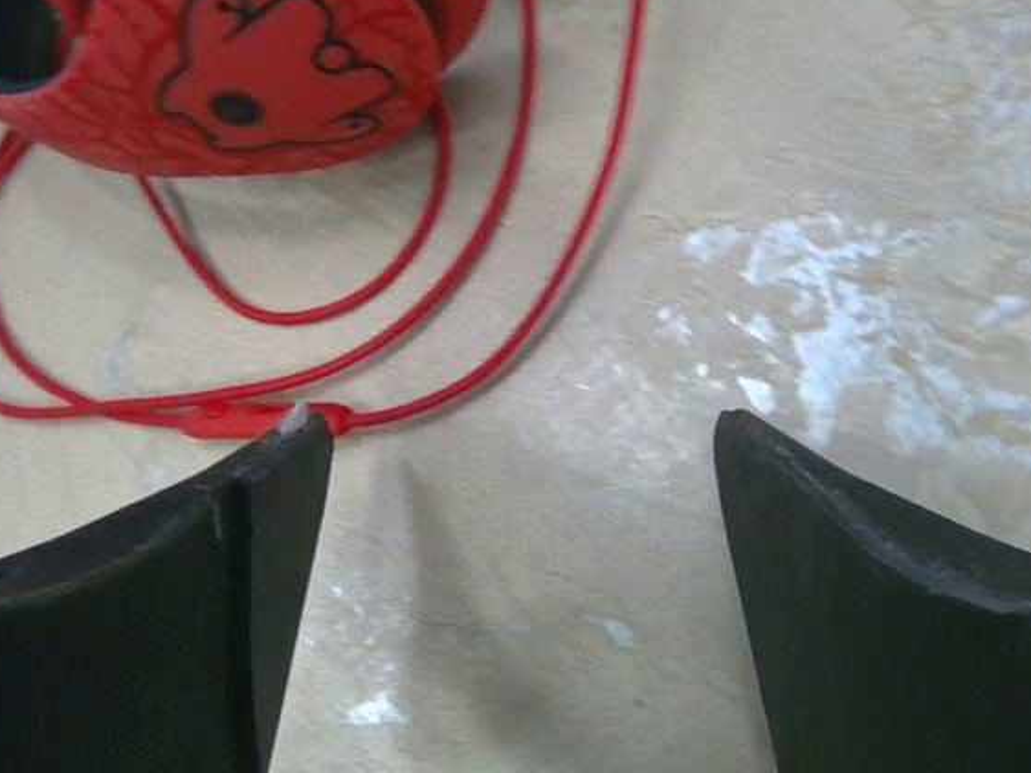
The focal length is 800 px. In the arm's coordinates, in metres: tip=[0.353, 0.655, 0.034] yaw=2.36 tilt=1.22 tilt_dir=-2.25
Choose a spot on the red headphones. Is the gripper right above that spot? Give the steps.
Red headphones: at (270, 11)
Where the gripper would land: (543, 441)
Error right in the image ~ -0.029 m
Error up in the image ~ 0.060 m
Image right, in the arm's axes = (cos(yaw), sin(yaw)) = (cos(2.36), sin(2.36)) = (-0.710, 0.704)
Image up, in the arm's axes = (-sin(yaw), cos(yaw)) = (-0.704, -0.710)
Move = error right * image right + error up * image up = -0.029 * (-0.710, 0.704) + 0.060 * (-0.704, -0.710) = (-0.022, -0.063) m
Target = tip + move = (0.353, 0.655) + (-0.022, -0.063) = (0.331, 0.592) m
Length of the move = sqrt((-0.022)**2 + (-0.063)**2) = 0.067 m
Lined up (within 0.02 m)? 0.067 >= 0.02, so no
